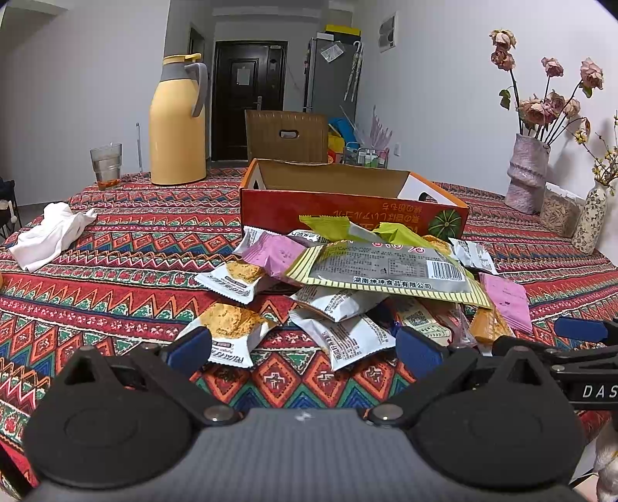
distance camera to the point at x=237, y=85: 4.04 metres
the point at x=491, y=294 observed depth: 0.27 metres
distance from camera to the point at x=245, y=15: 3.32 metres
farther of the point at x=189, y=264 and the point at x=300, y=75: The point at x=300, y=75
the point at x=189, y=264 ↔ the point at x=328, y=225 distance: 0.16 metres
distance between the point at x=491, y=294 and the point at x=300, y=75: 4.88 metres
